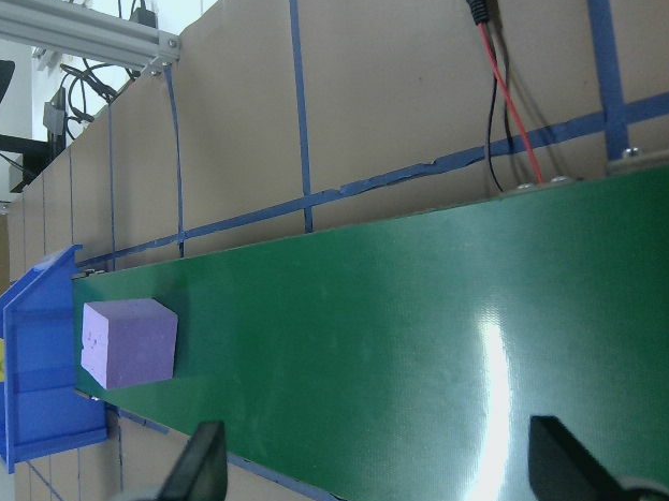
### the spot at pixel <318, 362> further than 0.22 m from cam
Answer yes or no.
yes

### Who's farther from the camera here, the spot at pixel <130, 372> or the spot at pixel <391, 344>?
the spot at pixel <130, 372>

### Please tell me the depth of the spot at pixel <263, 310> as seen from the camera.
about 0.333 m

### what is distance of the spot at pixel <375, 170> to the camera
about 0.354 m

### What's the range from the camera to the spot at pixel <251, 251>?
about 0.344 m

